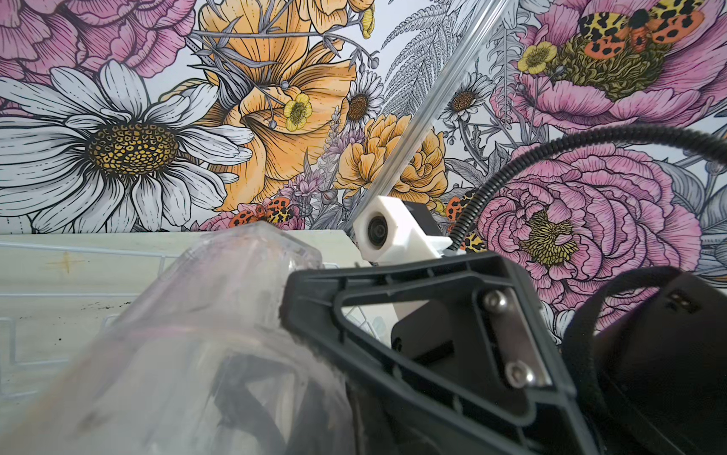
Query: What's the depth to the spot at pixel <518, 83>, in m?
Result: 0.628 m
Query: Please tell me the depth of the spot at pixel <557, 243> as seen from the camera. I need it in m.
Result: 0.595 m
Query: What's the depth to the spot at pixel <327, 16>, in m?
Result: 0.431 m
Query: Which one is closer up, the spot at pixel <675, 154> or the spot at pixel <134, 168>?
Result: the spot at pixel <134, 168>
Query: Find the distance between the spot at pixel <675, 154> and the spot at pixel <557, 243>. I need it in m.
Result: 0.205 m
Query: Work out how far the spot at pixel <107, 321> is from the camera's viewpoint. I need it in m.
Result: 0.313 m
